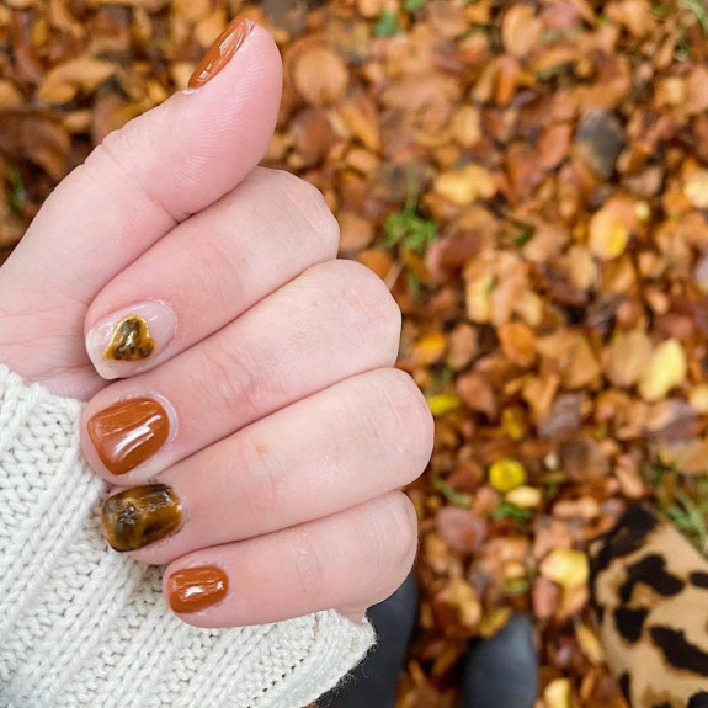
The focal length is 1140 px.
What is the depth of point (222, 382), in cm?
17.7
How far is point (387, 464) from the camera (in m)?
0.187
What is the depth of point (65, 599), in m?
0.175
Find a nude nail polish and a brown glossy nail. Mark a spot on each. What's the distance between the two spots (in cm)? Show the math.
Nude nail polish: at (131, 339), depth ≈ 16.9 cm
Brown glossy nail: at (128, 432), depth ≈ 17.0 cm
Gap across the image ≈ 1.4 cm
Depth gap = 17.0 − 16.9 = 0.1 cm
Total distance = √(gap across the image² + depth gap²) = √(1.4² + 0.1²) = 1.4 cm
